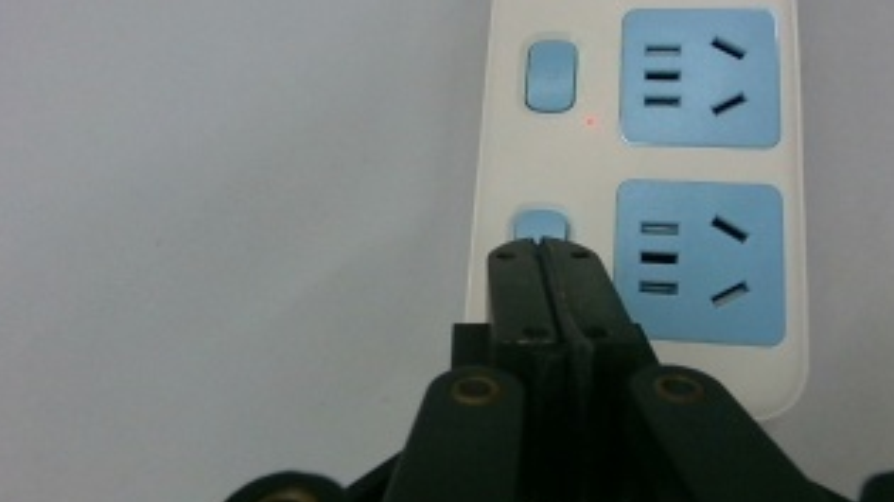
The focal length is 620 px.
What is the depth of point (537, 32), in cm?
14.8
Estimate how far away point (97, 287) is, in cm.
18.1
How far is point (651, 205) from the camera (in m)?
0.134
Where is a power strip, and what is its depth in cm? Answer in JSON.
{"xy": [639, 137], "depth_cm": 13.8}
